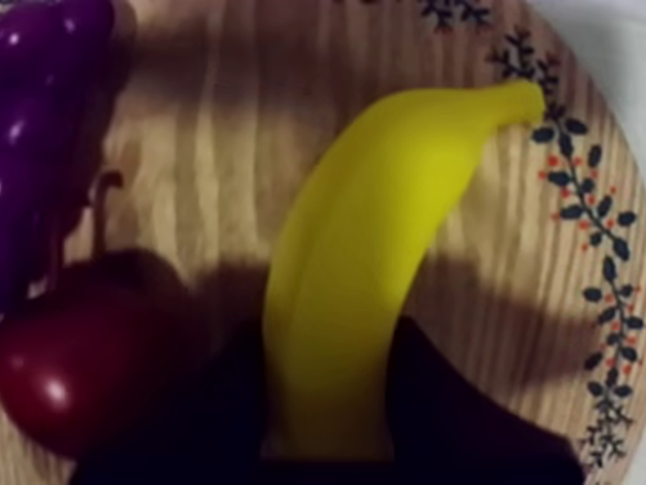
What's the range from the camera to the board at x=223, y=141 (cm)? About 12.9 cm
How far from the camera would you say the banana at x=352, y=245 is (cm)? About 10.7 cm
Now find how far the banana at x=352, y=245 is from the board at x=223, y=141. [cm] About 4.8 cm
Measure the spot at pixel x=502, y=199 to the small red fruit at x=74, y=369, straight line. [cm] About 11.6 cm
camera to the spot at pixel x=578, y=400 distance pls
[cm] About 14.2 cm
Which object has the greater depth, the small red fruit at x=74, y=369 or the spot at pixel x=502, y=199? The spot at pixel x=502, y=199
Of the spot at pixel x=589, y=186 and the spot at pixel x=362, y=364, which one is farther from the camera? The spot at pixel x=589, y=186
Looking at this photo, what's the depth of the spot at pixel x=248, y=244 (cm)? About 13.4 cm
